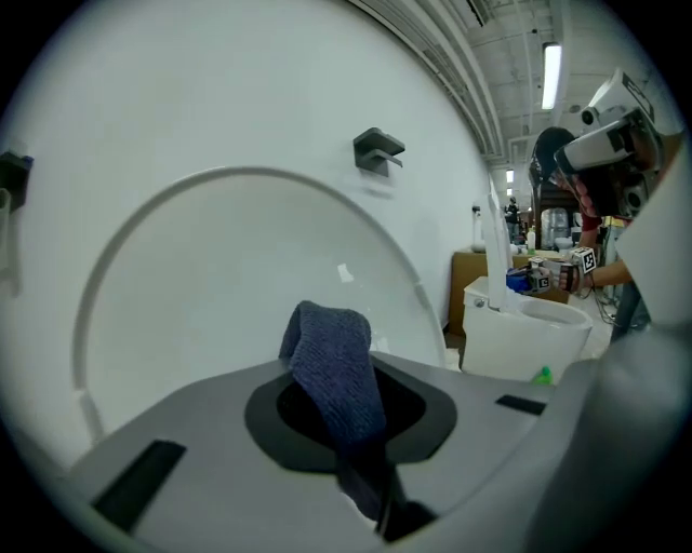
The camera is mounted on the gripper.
1. Looking at this photo, what's the depth of the spot at (261, 157) (m)?
0.30 m
2. Find the distance between the spot at (261, 157) and the spot at (454, 235). (in m)
1.27 m
3. Looking from the camera, how much further away is the spot at (474, 225) than the spot at (454, 235) (m)?
0.41 m
4. For this image, determine the depth of the spot at (471, 146). (in m)
1.61 m
5. Find the real distance, not the image one, between the spot at (471, 146) and the spot at (468, 308). (in m)
2.48 m
6. how far away is the spot at (348, 171) from the camera in this shot
(in m)
0.46 m
7. Say the depth of the spot at (451, 291). (in m)
1.10 m
